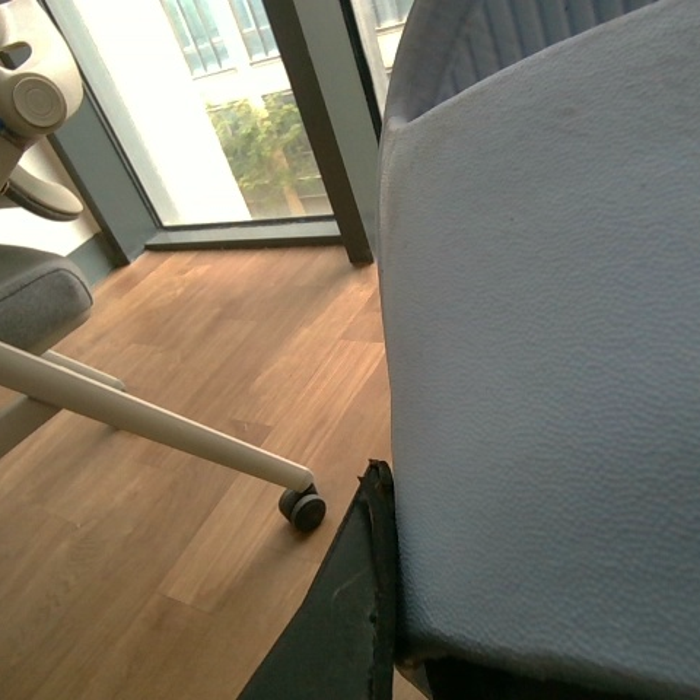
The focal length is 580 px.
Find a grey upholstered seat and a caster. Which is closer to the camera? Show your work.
Grey upholstered seat: at (597, 239), depth ≈ 6.2 cm
Caster: at (301, 506), depth ≈ 73.2 cm
Comparison: 6.2 < 73.2
Answer: grey upholstered seat
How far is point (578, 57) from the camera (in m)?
0.068
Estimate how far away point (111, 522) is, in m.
0.883
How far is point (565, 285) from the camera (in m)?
0.064
